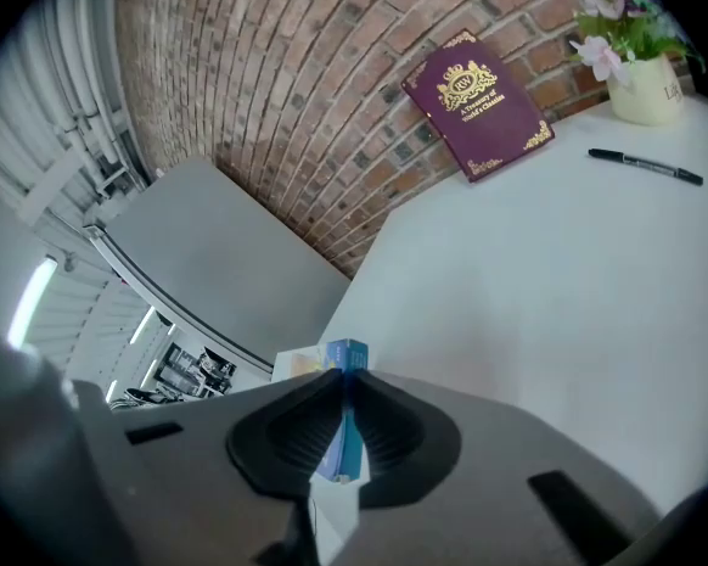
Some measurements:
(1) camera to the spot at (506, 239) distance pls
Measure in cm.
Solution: About 16.9 centimeters.
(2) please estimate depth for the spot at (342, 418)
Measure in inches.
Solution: About 4.2 inches.
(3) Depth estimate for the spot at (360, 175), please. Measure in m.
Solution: About 0.479 meters.
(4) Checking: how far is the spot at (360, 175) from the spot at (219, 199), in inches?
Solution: About 21.7 inches.
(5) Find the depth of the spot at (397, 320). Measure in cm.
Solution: About 23.5 centimeters.
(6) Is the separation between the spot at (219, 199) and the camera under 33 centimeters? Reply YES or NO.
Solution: NO.
